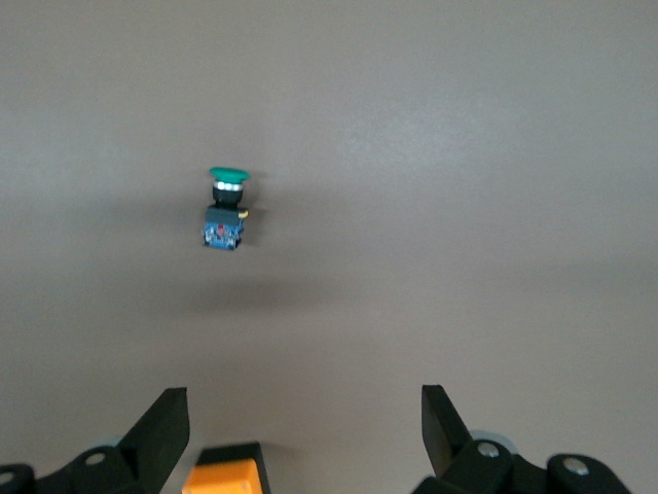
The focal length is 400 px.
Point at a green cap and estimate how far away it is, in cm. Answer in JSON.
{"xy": [229, 175], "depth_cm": 38.0}
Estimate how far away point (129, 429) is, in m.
0.46
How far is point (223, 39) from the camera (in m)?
0.38
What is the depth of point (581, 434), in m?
0.47
